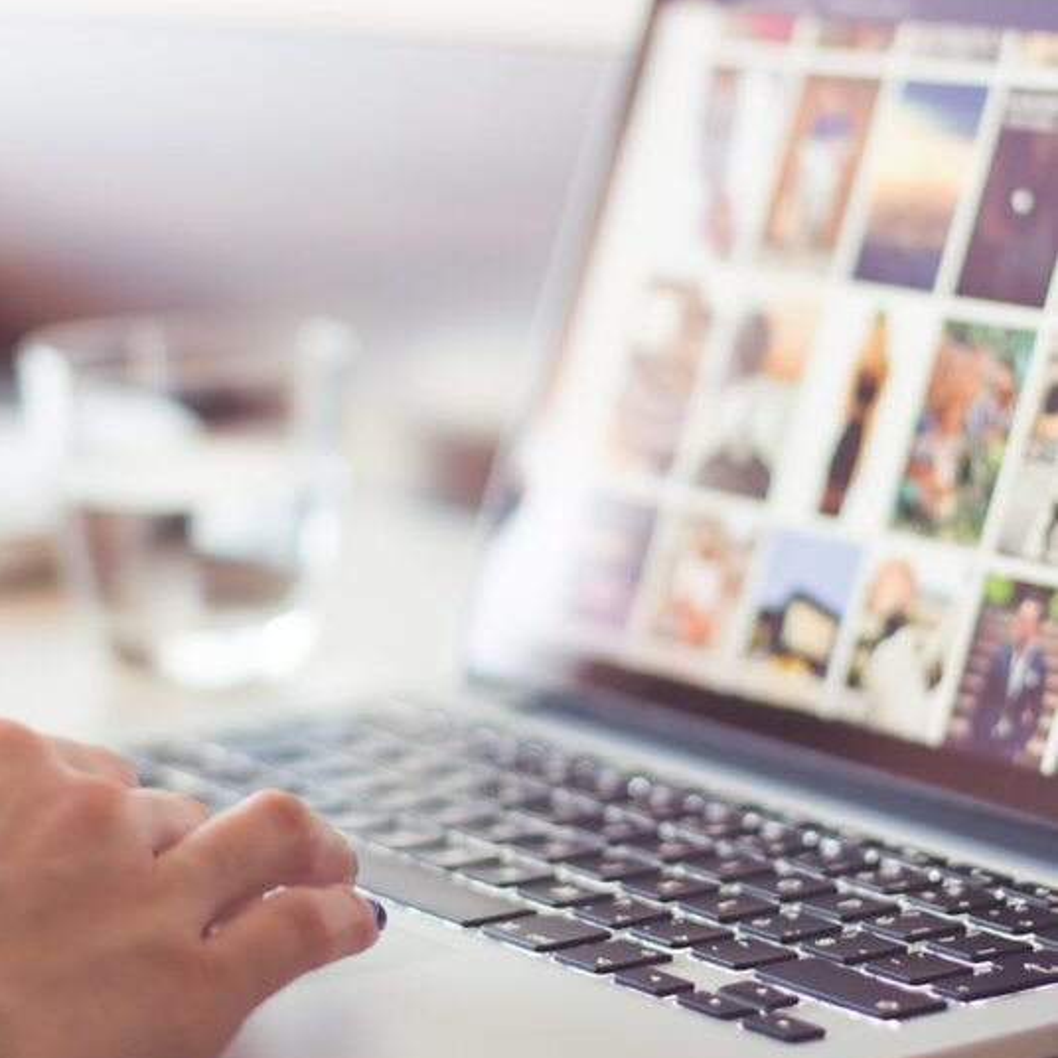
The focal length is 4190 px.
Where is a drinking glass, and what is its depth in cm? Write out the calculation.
Position in the image: (196, 482)
Edge pixels: (154, 316), (243, 681)
Size in pixels = √((243 - 154)² + (681 - 316)²) = 376 px
Actual size ≈ 9.5 cm
Distance = focal length × actual size / size in pixels = 4190 × 9.5 / 376 = 105.9 cm
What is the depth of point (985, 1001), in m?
0.755
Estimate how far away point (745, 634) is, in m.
0.927
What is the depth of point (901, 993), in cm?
75.2
